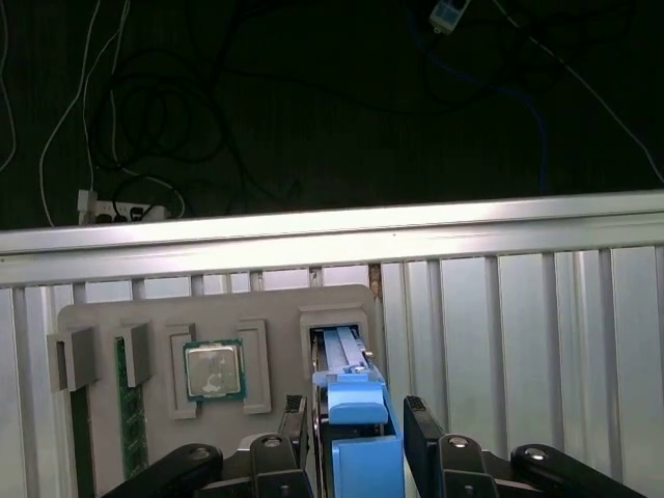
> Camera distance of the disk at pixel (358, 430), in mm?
Estimated at 124 mm.
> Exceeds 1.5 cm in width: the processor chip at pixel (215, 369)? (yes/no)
Yes
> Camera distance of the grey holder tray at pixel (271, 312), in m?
Approximately 0.267 m.
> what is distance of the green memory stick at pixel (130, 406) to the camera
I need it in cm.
Estimated at 24.9 cm.
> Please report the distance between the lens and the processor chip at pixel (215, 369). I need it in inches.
10.0 in.
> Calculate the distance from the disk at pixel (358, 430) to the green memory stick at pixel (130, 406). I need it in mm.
It's about 186 mm.
